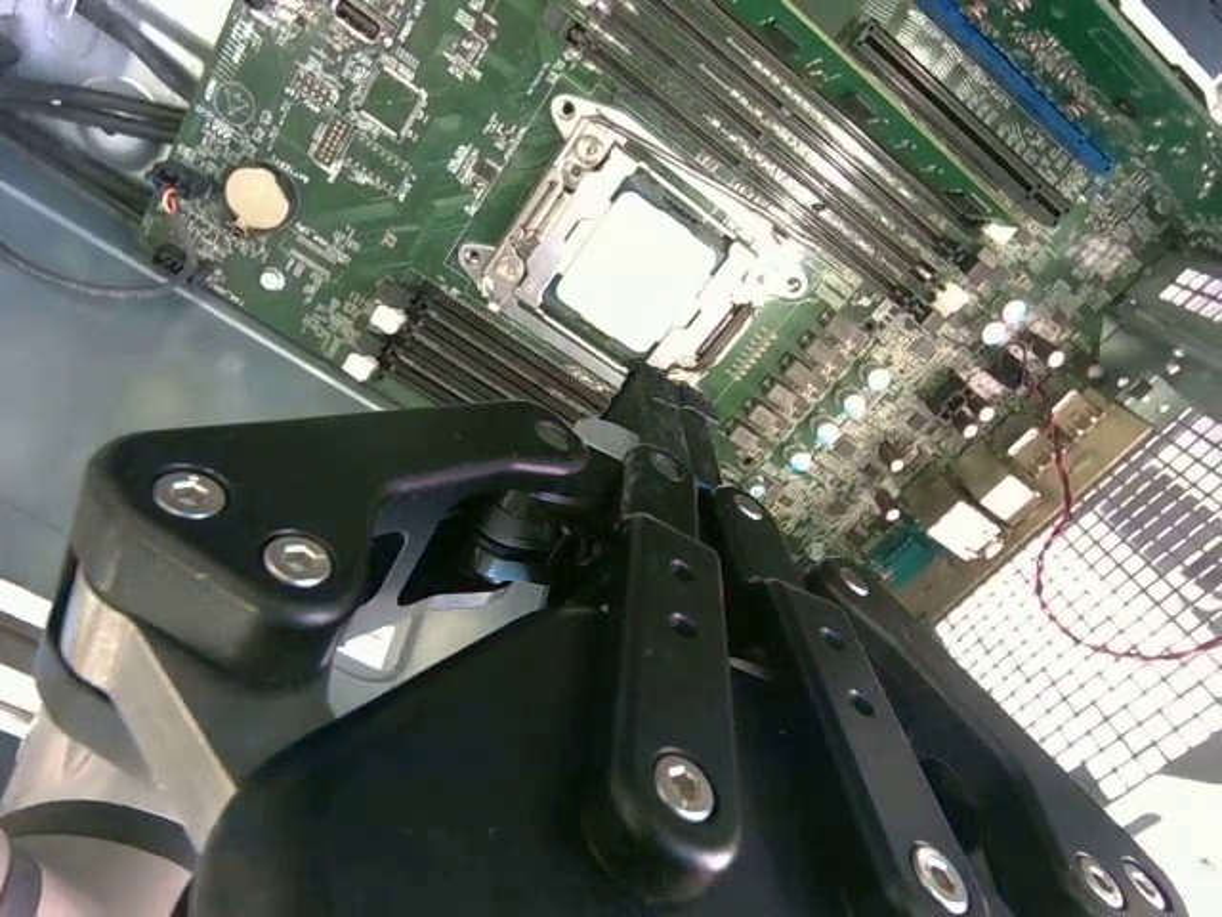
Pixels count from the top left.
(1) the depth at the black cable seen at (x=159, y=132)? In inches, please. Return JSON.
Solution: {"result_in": 9.6}
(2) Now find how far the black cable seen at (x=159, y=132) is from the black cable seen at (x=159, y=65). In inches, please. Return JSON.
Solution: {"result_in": 0.8}
